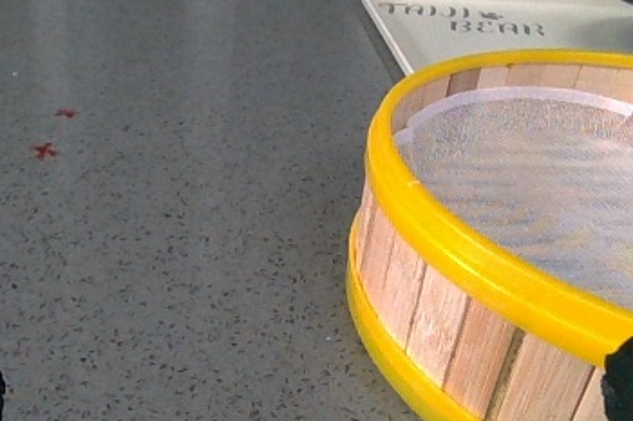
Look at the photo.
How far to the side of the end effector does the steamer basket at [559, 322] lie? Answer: It comes to 0.070 m to the right.
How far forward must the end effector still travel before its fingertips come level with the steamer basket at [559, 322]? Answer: 0.061 m forward.
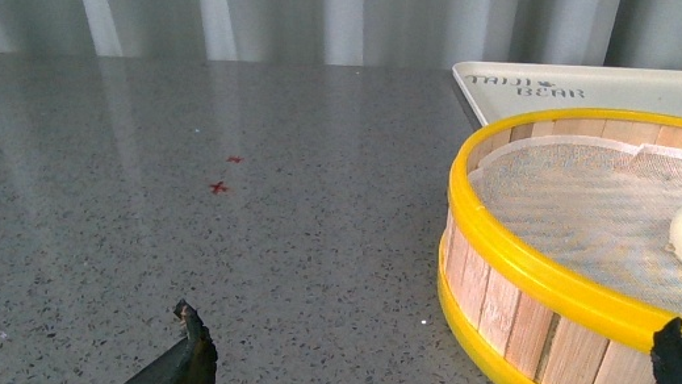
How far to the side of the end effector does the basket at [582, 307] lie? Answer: It comes to 0.057 m to the right.
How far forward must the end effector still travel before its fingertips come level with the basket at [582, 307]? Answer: 0.062 m forward.
